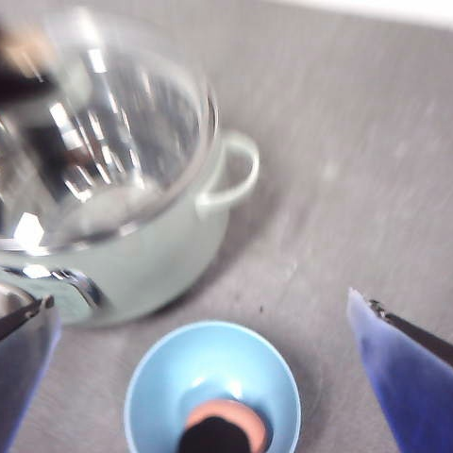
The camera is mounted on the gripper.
Q1. how far is the egg seen at <229, 419> off the gripper line vertically in the hand cam
A1. A correction of 167 millimetres down.

Q2. Q: fingertip offset to the plate seen at <154, 377> in gripper frame?
A2. That's 40 millimetres left, 151 millimetres down and 143 millimetres forward.

Q3. Along the line the hand is pointing, how far ahead of the fingertips does the steamer seen at <154, 256> lie?
A3. Looks like 171 millimetres.

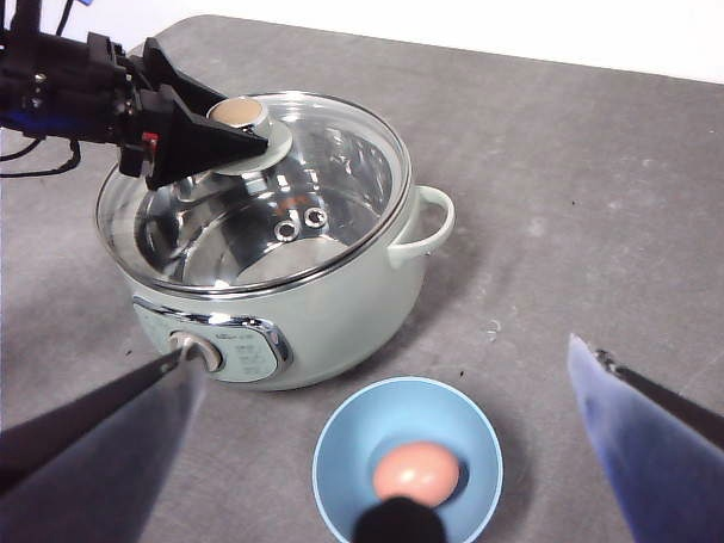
Q4. how far is the egg seen at <415, 470> off the gripper line vertically in the hand cam
A4. A correction of 189 millimetres down.

Q5. Q: fingertip offset to the plate seen at <340, 449> in gripper frame?
A5. That's 34 millimetres left, 186 millimetres down and 181 millimetres forward.

Q6. Along the line the hand is pointing, how far ahead of the fingertips does the egg seen at <415, 470> lie?
A6. Looks like 165 millimetres.

